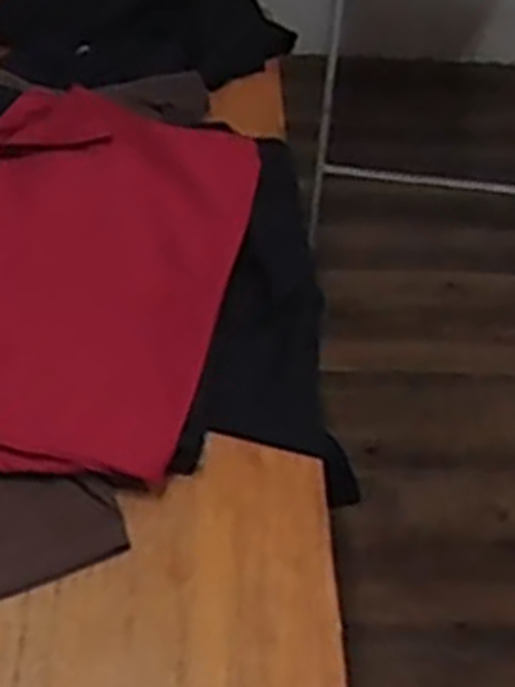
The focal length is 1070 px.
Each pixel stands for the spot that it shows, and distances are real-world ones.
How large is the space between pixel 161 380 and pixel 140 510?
14.8 centimetres

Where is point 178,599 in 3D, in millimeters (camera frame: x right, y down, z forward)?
(-68, 220, 913)

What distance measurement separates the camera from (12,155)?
1209 mm

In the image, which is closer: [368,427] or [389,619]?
[389,619]

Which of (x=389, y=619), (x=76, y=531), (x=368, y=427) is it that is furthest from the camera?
(x=368, y=427)

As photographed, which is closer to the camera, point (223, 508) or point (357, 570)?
point (223, 508)

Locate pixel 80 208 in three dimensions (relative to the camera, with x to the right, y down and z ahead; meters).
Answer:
(-0.189, -0.143, 1.150)

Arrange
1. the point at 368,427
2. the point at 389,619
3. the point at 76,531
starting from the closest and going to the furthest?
the point at 76,531
the point at 389,619
the point at 368,427

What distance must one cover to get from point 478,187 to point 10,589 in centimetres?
173.9

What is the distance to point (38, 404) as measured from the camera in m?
0.979

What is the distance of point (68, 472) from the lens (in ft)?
3.178

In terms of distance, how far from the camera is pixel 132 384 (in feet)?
3.400

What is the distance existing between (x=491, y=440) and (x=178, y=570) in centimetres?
128.0

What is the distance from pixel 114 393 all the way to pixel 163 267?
18.1 centimetres

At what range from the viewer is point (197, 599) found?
3.005 ft

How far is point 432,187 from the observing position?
243.1 centimetres

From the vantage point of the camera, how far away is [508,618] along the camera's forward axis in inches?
72.51

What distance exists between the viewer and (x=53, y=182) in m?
1.174

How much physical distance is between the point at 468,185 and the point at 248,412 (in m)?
1.488

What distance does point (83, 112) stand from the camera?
4.127ft

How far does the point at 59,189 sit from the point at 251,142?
265 mm

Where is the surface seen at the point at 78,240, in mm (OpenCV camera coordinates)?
(-188, -107, 1127)
